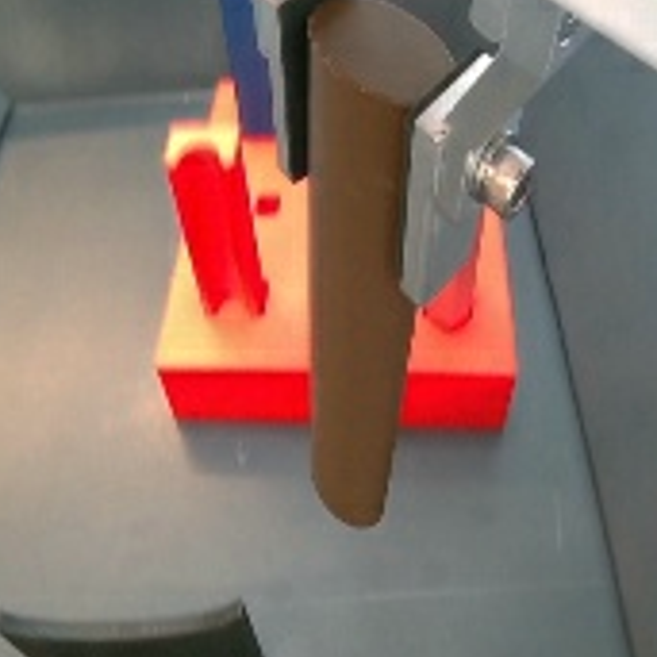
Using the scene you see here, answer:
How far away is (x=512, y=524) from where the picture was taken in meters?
0.375

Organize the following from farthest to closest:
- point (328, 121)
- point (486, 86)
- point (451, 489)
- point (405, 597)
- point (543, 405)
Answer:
point (543, 405) > point (451, 489) > point (405, 597) > point (328, 121) > point (486, 86)

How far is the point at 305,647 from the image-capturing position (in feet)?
1.143

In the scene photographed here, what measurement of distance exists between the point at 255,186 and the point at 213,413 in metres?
0.134

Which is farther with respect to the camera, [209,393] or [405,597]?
[209,393]

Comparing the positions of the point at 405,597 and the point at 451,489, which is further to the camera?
the point at 451,489

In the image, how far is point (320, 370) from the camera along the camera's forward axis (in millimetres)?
180

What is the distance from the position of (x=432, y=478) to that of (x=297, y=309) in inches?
4.79

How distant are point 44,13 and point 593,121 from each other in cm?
49.8

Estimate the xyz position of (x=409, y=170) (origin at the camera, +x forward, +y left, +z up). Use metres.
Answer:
(0.117, -0.016, 0.023)

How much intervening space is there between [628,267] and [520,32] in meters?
0.349

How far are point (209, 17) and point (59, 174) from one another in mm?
178

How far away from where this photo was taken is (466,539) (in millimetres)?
372

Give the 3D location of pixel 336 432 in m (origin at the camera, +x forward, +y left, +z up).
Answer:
(0.193, -0.003, -0.025)

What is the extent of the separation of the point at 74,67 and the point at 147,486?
0.353 meters

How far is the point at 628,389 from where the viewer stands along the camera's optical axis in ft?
1.232

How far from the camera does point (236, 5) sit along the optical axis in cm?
41.6

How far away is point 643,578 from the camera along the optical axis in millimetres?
335

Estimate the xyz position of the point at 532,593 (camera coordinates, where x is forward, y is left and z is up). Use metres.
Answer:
(0.355, -0.122, -0.119)

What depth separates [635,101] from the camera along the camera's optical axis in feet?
1.423

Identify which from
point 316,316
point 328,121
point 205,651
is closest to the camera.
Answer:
point 328,121

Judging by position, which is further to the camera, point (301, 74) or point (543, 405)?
point (543, 405)

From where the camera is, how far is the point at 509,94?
0.337 ft
